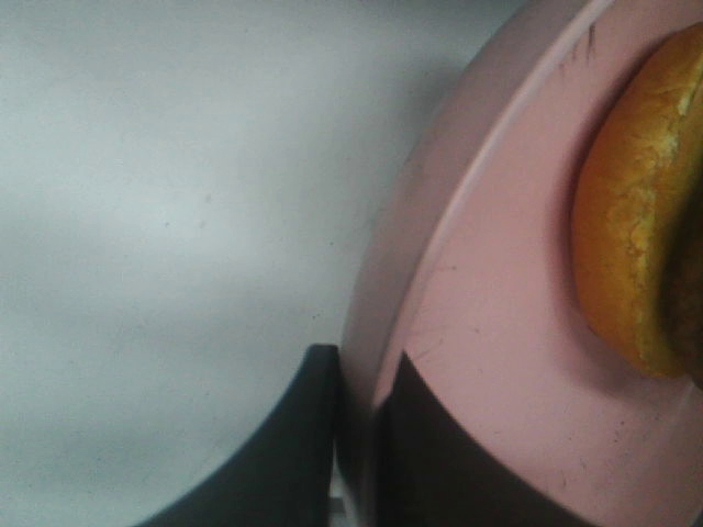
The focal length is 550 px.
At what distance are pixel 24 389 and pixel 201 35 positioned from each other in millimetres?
137

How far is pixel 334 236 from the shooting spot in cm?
23.9

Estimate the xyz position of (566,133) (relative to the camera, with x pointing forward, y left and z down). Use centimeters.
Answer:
(13.1, -5.1, -2.6)

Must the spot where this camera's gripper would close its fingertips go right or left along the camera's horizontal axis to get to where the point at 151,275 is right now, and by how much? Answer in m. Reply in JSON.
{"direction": "left", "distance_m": 0.074}

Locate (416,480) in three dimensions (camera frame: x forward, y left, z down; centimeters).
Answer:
(6.9, -0.8, 3.0)

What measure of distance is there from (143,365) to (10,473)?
0.185ft

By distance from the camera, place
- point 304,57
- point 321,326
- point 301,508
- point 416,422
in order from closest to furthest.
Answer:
point 301,508
point 416,422
point 304,57
point 321,326

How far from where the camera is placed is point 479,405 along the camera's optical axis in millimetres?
139

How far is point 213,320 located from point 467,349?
4.78 inches

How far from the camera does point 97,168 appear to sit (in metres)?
0.186

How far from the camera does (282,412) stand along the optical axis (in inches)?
3.44

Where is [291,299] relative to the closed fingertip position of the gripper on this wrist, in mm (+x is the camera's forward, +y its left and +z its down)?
(116, 26, -7)

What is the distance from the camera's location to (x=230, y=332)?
8.88 inches

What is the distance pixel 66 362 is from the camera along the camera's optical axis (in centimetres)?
19.6

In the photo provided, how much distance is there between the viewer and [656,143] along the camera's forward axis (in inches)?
5.00

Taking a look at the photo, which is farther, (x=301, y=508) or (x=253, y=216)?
(x=253, y=216)

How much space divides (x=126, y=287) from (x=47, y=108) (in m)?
0.066

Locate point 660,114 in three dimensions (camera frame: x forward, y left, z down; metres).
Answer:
(0.128, -0.071, -0.029)

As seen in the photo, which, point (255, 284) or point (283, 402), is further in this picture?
point (255, 284)

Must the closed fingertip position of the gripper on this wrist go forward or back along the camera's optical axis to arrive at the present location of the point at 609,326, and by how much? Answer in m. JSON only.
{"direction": "forward", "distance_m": 0.023}

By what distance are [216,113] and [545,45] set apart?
142 mm

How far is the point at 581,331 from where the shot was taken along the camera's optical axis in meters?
0.155

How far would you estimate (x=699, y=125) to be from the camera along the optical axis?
128 millimetres

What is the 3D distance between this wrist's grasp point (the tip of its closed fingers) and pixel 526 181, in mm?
61

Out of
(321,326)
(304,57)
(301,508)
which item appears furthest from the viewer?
(321,326)

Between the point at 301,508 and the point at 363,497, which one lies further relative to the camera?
the point at 363,497

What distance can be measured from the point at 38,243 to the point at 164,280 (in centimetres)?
4.3
